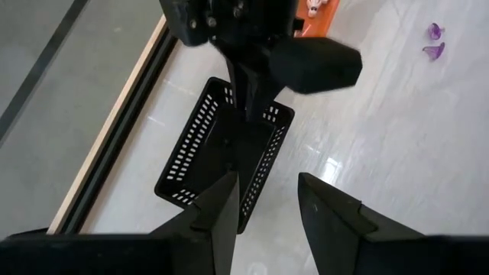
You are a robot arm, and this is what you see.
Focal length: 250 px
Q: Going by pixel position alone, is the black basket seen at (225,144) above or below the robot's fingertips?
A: Above.
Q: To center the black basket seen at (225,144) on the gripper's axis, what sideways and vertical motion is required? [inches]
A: Left 1.6 inches, down 2.6 inches.
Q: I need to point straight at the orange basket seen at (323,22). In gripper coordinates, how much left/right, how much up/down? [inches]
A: Right 3.5 inches, up 3.6 inches.
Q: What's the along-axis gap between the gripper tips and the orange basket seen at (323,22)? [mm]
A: 261 millimetres.
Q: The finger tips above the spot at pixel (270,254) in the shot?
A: Yes.
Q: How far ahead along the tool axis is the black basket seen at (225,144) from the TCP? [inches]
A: 8.6 inches.
